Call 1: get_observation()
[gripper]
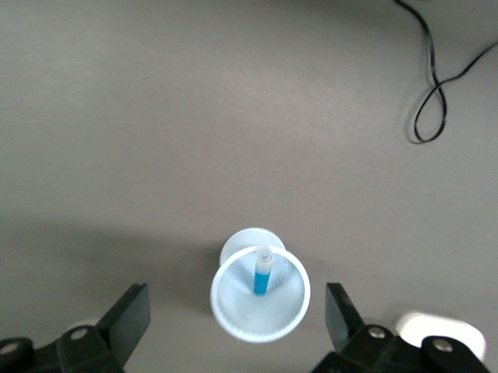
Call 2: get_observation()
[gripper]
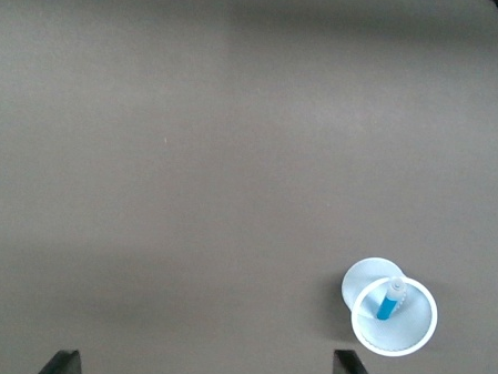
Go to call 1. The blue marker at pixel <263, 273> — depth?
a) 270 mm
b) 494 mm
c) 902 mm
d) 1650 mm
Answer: a) 270 mm
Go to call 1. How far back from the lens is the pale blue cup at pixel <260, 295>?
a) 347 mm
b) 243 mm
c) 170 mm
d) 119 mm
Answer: a) 347 mm
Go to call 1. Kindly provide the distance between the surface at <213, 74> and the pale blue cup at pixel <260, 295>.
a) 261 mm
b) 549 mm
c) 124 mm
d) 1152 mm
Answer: a) 261 mm
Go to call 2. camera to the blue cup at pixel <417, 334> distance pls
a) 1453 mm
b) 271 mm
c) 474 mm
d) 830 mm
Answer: c) 474 mm
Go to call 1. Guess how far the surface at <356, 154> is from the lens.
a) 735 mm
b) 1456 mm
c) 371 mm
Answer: c) 371 mm
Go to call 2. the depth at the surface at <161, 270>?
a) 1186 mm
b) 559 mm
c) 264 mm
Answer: b) 559 mm
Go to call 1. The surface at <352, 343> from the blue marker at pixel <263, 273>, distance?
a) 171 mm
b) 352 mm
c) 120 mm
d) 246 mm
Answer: a) 171 mm
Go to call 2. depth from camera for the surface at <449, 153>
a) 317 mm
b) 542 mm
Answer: b) 542 mm
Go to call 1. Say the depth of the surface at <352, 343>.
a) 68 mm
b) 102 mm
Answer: b) 102 mm
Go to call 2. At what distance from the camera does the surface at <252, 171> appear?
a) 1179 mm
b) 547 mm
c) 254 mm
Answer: b) 547 mm
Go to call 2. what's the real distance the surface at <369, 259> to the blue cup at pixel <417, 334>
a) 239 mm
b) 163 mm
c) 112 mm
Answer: c) 112 mm
